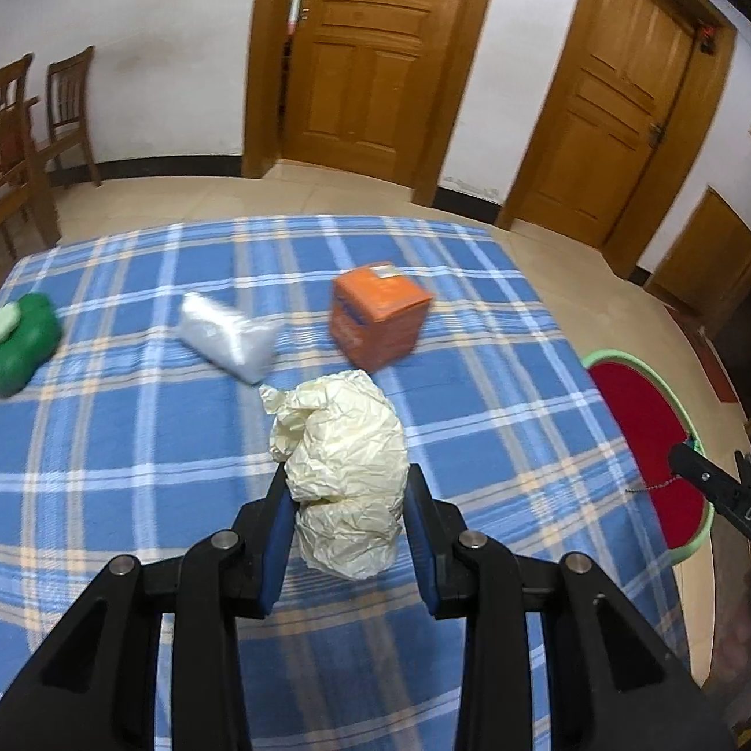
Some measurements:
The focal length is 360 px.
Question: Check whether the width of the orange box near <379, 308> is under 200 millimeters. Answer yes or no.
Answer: Yes

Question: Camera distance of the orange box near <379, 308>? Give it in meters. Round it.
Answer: Maybe 0.19 meters.

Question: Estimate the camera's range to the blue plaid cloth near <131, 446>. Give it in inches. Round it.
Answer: I'd say 7 inches.

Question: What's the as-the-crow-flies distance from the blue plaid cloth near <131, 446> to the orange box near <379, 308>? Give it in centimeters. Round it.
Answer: Best guess: 16 centimeters.

